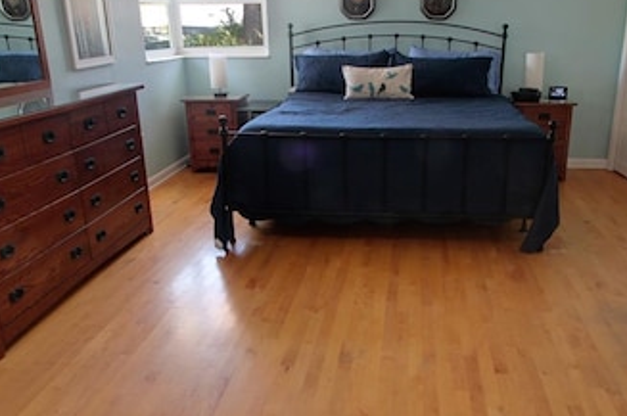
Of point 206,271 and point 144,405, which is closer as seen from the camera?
point 144,405

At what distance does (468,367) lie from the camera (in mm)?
2221

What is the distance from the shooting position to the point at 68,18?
373 cm

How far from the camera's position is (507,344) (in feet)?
7.76

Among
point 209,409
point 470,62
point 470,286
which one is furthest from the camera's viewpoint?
point 470,62

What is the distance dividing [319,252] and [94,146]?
1371 mm

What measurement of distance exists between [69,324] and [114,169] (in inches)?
38.6

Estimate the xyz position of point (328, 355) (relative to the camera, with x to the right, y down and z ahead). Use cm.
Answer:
(7, 63, 236)

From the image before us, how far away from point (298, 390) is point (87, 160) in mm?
1716

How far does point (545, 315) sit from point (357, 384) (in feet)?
3.44

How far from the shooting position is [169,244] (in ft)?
12.0

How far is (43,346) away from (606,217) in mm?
3553

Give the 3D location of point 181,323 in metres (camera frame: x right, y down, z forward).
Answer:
(-0.61, 0.55, 2.69)

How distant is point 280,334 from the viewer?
8.34 feet

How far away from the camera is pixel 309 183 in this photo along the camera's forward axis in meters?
3.48

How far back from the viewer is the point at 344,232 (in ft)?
12.3

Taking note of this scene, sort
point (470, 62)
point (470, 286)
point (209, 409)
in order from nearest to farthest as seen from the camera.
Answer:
point (209, 409), point (470, 286), point (470, 62)

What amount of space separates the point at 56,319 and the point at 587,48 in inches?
184

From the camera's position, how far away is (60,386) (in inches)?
89.0

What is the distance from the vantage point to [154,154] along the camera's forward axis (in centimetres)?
498

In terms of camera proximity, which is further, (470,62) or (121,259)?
(470,62)

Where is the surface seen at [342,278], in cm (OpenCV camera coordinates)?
(17, 39, 307)

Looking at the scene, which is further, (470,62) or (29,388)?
(470,62)
